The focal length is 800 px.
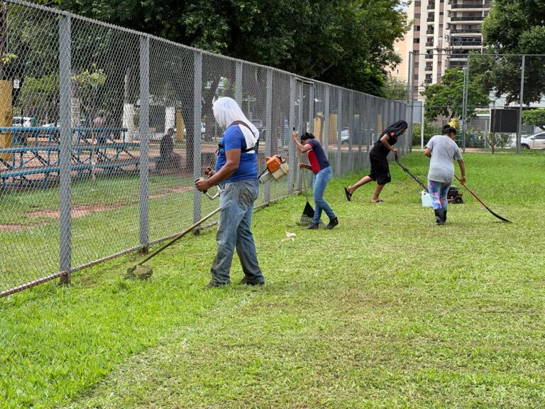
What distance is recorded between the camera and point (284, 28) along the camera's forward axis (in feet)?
70.3

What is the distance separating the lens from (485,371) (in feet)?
15.2

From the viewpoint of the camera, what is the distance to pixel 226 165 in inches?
257

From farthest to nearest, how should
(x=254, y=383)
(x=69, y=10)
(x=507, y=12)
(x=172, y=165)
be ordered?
(x=507, y=12), (x=69, y=10), (x=172, y=165), (x=254, y=383)

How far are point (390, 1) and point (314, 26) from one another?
18.9m

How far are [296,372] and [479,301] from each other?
238cm

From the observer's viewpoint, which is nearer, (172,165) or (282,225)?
(172,165)

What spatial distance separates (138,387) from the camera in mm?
4277

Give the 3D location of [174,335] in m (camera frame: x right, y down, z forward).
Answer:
(-0.65, 0.86, 5.26)

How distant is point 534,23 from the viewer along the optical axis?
42188mm

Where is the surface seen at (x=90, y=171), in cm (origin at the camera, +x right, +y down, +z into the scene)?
(-164, -30, 719)

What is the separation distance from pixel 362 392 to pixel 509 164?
24482 millimetres

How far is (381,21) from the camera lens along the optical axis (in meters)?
32.7

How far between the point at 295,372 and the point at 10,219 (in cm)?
341

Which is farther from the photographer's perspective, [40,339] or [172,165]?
[172,165]

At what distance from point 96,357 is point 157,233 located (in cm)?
430

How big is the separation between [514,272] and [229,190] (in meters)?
2.92

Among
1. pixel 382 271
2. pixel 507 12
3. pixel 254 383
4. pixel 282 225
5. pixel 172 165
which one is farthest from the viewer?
pixel 507 12

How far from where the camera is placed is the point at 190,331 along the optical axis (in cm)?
537

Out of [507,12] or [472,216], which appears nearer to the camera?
[472,216]

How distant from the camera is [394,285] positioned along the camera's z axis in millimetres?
7016

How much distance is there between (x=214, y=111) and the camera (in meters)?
6.83

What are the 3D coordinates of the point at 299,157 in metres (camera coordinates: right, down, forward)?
(0.45, -0.76, 13.13)
